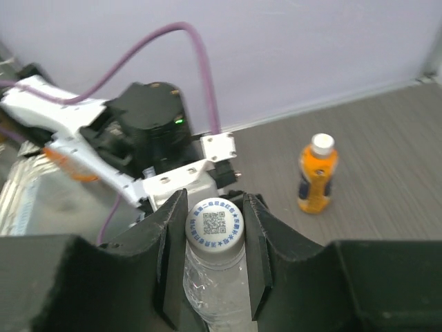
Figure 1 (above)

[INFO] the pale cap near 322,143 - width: 35 mm
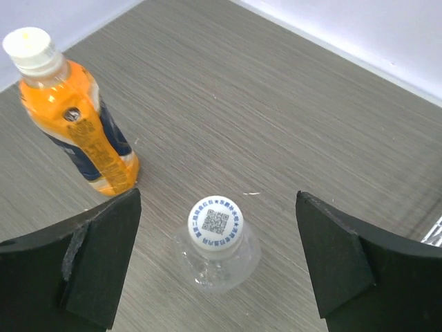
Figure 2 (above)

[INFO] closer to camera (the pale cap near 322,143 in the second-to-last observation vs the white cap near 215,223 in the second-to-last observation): the white cap
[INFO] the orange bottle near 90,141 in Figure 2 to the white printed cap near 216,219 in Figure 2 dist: 175 mm
